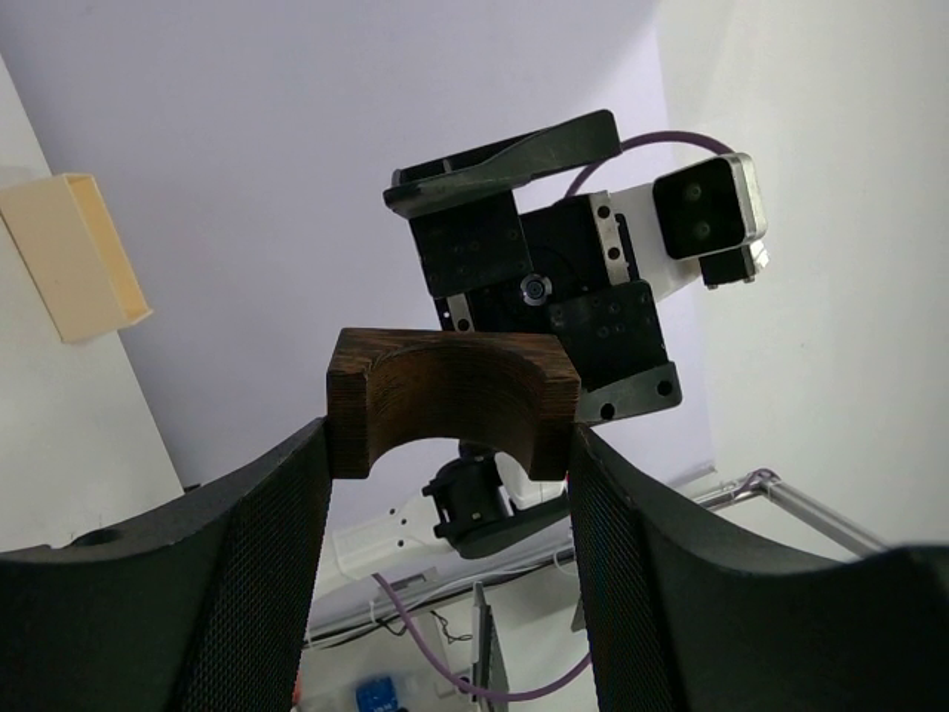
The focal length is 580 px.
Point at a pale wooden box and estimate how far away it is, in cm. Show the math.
Location: (71, 252)
Edge pixels: (40, 180), (105, 332)
Apparent size = √((105 − 40)² + (332 − 180)²) = 165 px
Actual size ≈ 17.0 cm
Depth = focal length × actual size ÷ apparent size = 580 × 17.0 ÷ 165 = 59.8 cm
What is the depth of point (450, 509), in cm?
59.0
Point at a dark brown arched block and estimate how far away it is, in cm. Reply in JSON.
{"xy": [451, 398], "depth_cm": 15.6}
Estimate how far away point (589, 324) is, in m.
0.273
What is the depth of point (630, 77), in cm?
87.3
